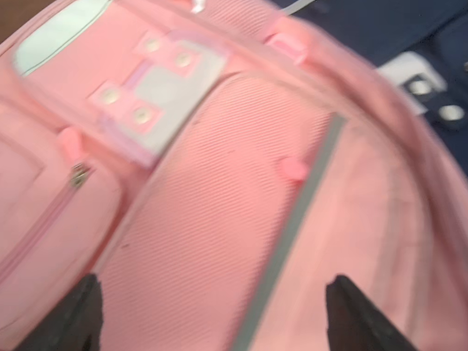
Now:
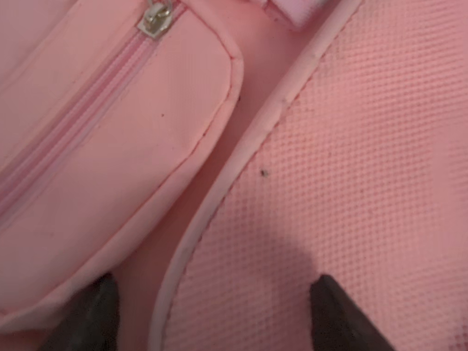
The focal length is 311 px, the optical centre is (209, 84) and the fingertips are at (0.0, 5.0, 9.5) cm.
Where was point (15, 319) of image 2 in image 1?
out of view
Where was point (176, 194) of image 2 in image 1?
[82, 264]
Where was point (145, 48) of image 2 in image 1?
[71, 194]
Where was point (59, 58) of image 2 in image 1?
[28, 205]
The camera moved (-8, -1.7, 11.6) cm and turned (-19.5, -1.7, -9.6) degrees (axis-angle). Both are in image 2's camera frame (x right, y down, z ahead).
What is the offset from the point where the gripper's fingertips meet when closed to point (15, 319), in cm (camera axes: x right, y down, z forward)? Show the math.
Match in image 1: out of view, so can't triangulate
Depth by eye ≈ 8.2 cm
Right of the camera ≈ -5.1 cm
Down from the camera ≈ 5.8 cm
Offset = (right, down, depth) - fingertips = (-5.1, 5.8, 8.2) - (0.0, 5.0, 9.5) = (-5.1, 0.8, -1.3) cm
Is that point where the fingertips would close? no
